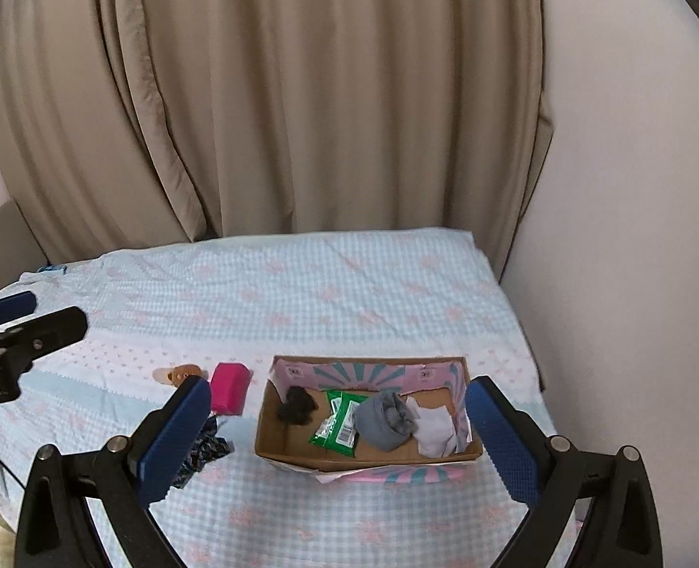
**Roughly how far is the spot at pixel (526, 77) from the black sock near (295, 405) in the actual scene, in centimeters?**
about 92.7 centimeters

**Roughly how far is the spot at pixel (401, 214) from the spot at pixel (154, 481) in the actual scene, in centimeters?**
about 92.8 centimeters

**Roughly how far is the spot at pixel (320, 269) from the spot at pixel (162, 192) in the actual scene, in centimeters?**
about 59.1 centimeters

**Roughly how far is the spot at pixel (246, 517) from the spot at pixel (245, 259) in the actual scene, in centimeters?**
about 62.2 centimeters

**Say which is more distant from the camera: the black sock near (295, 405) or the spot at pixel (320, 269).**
the spot at pixel (320, 269)

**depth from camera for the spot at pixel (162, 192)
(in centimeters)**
about 80.5 centimeters

